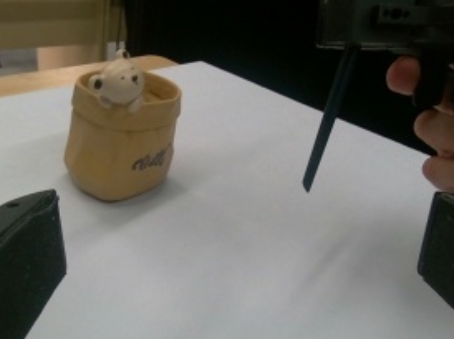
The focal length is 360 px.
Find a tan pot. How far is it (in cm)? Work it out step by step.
Pixel: (120, 149)
Edge pixels: (70, 129), (173, 143)
Apparent span = sqrt((173 - 70)^2 + (143 - 129)^2) = 104 px
Actual span: about 7.5 cm
Distance = focal length * actual span / apparent span = 360 * 7.5 / 104 = 26.0 cm
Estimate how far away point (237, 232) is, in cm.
27.2
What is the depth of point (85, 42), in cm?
174.6
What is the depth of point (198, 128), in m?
0.403
